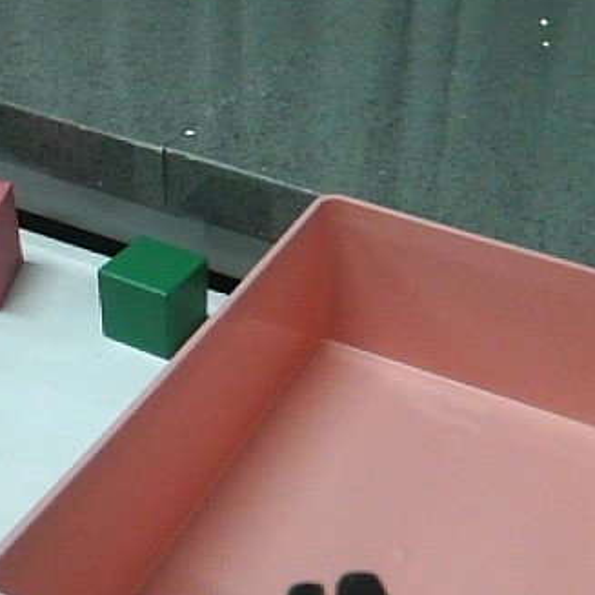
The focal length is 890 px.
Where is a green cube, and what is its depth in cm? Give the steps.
Position in the image: (155, 282)
Edge pixels: (133, 347), (169, 245)
Apparent size = sqrt((169 - 133)^2 + (347 - 245)^2) = 108 px
True size: about 6.7 cm
Depth = focal length * true size / apparent size = 890 * 6.7 / 108 = 55.2 cm
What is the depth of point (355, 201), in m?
0.52
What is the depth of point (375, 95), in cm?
65.7
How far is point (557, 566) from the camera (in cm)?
45.8
